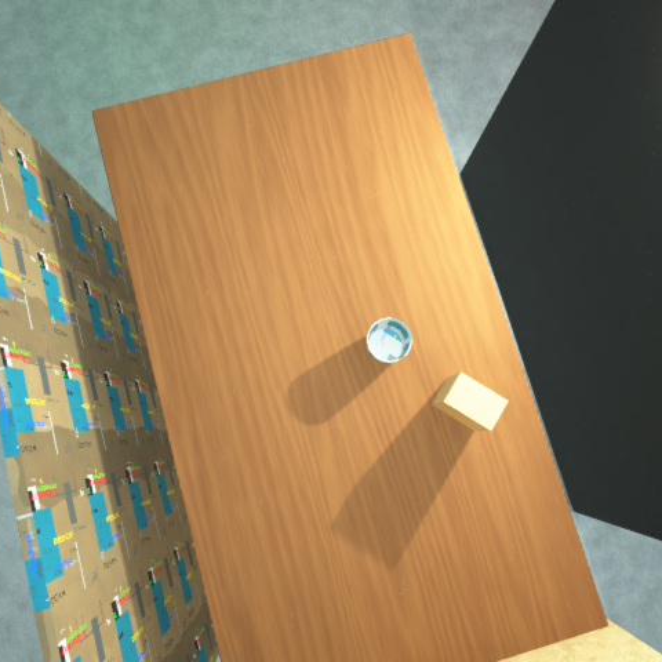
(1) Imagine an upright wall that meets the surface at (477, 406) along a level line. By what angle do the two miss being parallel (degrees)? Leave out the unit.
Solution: 90
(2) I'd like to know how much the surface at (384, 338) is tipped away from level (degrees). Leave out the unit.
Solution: 0
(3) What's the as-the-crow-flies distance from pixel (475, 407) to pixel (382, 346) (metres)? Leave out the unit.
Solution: 0.19
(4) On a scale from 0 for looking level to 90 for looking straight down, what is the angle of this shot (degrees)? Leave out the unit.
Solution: 81
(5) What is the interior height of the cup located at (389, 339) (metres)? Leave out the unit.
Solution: 0.06
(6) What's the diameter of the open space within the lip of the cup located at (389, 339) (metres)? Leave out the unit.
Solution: 0.07
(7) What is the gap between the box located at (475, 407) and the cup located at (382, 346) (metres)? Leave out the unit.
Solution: 0.08
